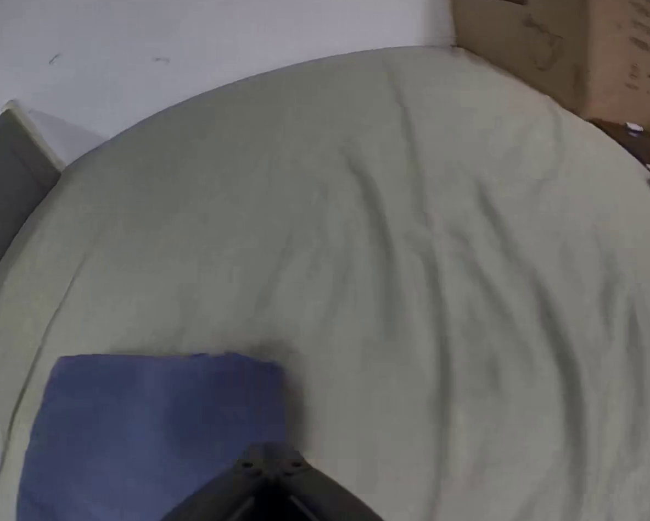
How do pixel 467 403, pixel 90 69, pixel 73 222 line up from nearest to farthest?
pixel 467 403 < pixel 73 222 < pixel 90 69

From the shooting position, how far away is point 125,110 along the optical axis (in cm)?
87.0

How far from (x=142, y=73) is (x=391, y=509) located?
1191 millimetres

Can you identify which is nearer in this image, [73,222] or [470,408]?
[470,408]

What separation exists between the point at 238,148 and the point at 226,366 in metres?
0.397

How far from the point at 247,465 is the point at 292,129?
50.5cm

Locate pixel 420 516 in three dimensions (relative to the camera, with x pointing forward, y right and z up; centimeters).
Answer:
(14.0, 6.6, -14.7)

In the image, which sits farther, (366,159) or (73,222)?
(73,222)

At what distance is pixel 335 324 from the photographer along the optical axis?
9.47 inches

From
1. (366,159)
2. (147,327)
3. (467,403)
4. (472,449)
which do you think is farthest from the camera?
(366,159)

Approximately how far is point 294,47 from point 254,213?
792 mm

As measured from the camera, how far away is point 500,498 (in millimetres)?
137

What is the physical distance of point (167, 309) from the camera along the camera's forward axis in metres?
0.282

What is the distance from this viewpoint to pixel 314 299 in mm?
260

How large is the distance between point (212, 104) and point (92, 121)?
21.44 inches

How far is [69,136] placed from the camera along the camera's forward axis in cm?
86.3

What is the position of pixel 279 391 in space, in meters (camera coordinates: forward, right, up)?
(0.197, -0.030, -0.089)

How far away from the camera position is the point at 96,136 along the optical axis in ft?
2.953

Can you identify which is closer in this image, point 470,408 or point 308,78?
point 470,408

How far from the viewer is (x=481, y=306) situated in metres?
0.230

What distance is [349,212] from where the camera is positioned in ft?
1.071

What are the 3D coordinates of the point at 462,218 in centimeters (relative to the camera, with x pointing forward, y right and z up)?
(29.7, 13.7, 4.5)

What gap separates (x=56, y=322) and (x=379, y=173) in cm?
46.4
